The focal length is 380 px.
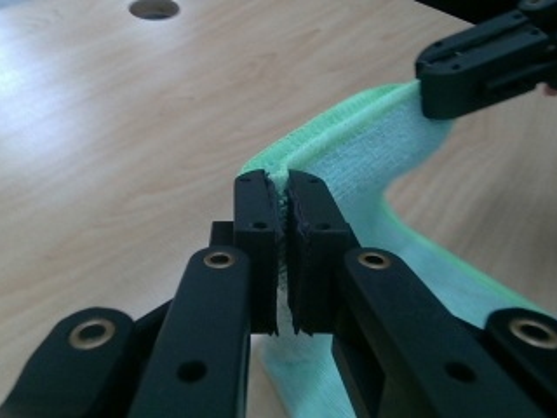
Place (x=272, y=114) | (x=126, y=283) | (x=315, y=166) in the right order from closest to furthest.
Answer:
(x=315, y=166) → (x=126, y=283) → (x=272, y=114)

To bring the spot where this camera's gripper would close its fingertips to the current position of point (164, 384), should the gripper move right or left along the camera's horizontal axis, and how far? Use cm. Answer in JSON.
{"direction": "left", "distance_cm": 1.6}

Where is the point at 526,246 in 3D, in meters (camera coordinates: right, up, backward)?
(0.149, -0.023, -0.239)

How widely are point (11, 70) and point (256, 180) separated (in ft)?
0.937

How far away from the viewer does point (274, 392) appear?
6.48 inches

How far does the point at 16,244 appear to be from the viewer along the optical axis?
18.8 centimetres

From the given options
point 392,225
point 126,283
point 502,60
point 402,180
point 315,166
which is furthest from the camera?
point 402,180

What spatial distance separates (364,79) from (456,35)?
0.590 ft

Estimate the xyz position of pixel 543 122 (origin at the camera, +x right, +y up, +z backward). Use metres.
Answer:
(0.217, 0.071, -0.325)

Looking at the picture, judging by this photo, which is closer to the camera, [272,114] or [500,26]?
[500,26]

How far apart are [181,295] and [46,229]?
0.567 ft

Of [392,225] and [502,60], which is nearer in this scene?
[502,60]

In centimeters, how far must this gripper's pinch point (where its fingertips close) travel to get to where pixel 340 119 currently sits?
3.6

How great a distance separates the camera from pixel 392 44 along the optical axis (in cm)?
37.8

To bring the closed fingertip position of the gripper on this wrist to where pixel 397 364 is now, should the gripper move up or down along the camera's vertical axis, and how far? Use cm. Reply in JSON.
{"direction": "down", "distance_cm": 2.0}

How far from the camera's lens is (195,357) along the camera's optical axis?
5.2cm

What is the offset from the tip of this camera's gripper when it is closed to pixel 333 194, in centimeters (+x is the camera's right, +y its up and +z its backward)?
(1.5, 0.6, -0.3)

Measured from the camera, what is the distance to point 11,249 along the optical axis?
0.185 m

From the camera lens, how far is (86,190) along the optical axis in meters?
0.216

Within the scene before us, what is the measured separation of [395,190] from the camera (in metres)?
0.253

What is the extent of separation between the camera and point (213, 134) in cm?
26.1

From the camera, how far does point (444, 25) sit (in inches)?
16.55

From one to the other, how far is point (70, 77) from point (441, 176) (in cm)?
28.4

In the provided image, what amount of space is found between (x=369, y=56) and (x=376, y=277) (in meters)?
0.332

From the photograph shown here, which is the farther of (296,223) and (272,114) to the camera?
(272,114)

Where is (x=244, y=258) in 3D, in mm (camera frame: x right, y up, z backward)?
(-7, -10, -72)

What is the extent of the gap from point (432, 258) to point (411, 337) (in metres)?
0.178
